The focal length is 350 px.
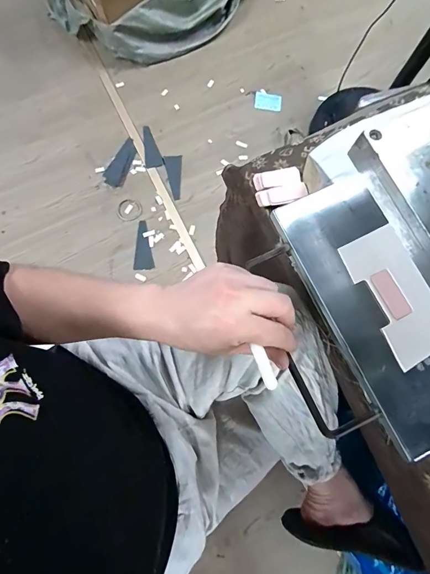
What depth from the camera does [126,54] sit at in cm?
138.2

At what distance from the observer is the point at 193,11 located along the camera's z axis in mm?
1362

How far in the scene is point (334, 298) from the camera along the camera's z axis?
37.3 cm

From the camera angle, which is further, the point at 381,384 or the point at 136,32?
the point at 136,32

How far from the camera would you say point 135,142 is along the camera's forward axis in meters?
1.344

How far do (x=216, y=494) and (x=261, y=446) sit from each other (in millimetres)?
107

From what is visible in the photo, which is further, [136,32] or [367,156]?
[136,32]

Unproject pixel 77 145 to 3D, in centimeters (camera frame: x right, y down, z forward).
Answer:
(-52.8, -54.5, 134.6)

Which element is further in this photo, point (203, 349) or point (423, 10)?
point (423, 10)

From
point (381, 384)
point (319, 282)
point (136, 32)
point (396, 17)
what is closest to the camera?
point (381, 384)

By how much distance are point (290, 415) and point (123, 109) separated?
4.296ft

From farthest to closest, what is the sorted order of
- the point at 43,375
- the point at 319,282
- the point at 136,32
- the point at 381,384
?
the point at 136,32, the point at 43,375, the point at 319,282, the point at 381,384

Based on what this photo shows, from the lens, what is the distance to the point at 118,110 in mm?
1368

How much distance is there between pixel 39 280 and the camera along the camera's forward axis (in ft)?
1.243

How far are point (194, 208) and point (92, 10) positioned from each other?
0.817 meters

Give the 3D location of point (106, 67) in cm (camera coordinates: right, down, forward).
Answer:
(-43.8, -88.8, 142.0)

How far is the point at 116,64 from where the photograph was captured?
1418 mm

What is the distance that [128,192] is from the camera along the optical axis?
1.308m

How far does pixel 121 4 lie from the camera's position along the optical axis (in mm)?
1281

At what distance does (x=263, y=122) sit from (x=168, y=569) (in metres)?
1.372

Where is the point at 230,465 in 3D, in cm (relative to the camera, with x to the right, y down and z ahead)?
(2.4, 27.6, 54.3)

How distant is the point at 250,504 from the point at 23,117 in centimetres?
167.9

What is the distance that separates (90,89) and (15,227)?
655 millimetres
